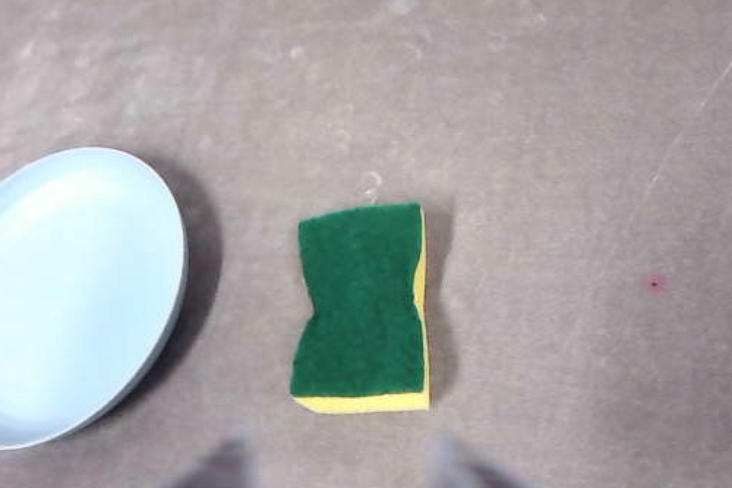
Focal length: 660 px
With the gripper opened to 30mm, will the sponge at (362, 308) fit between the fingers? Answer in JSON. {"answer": false}
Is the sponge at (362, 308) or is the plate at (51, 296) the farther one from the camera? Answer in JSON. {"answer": "plate"}
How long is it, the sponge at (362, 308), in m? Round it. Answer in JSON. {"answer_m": 0.10}
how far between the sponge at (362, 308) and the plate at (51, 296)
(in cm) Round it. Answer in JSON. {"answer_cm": 23}
